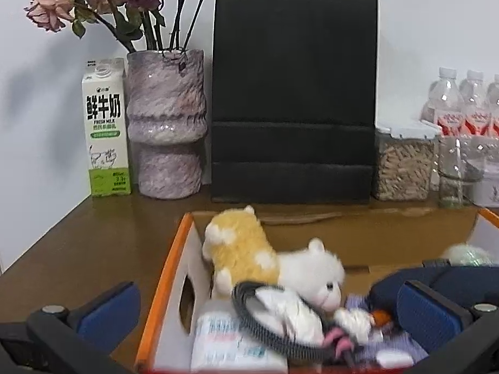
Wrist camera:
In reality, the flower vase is 0.128 m wide.
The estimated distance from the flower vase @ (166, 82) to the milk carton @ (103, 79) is 0.122 m.
